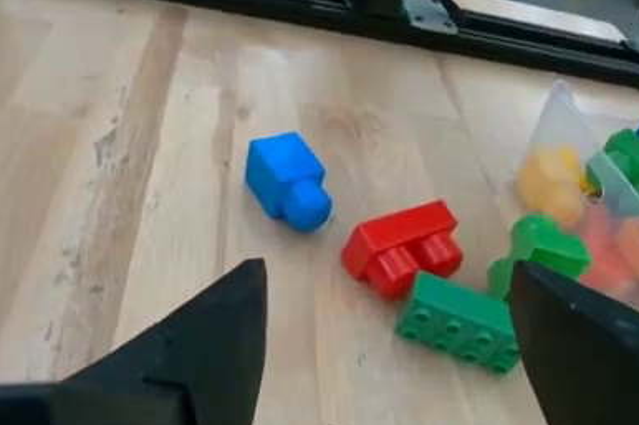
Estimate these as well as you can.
how should u move the fingers to reach the green brick located at 452,319 (side, height, depth)
Measure in cm.
=> 4.2 cm right; 9.6 cm down; 12.9 cm forward
What distance is the blue brick located at 283,169 from the robot's fingertips? Measure in cm.
=> 20.3 cm
